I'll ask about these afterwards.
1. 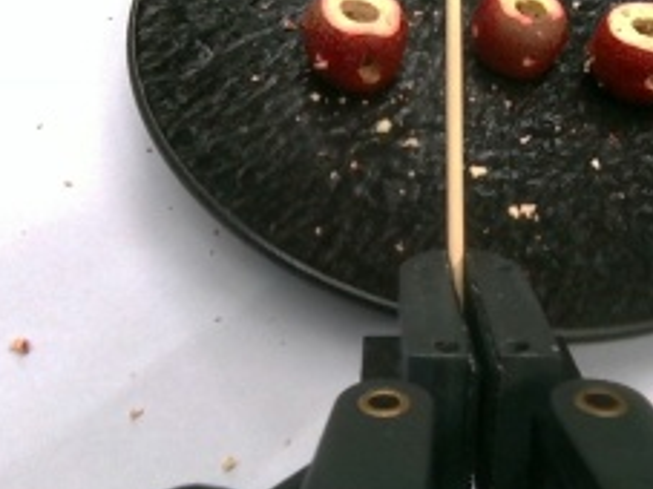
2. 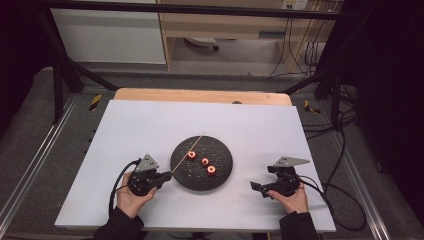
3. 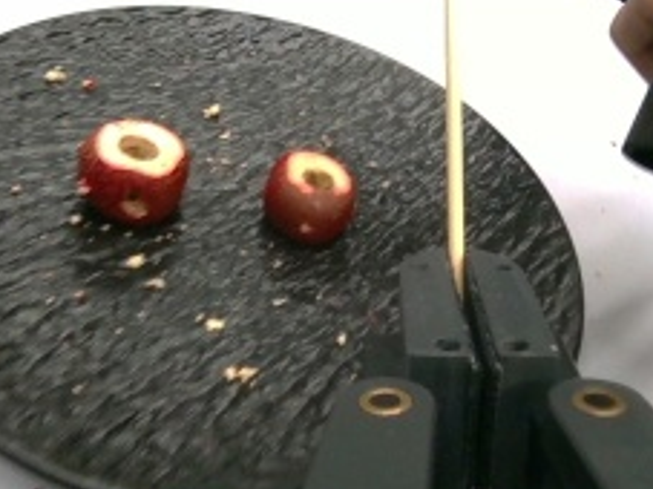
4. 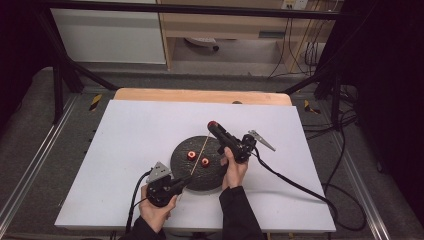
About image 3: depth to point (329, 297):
189 mm
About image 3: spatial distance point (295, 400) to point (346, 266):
55 mm
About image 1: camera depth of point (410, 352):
74 mm
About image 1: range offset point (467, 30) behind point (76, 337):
52 mm
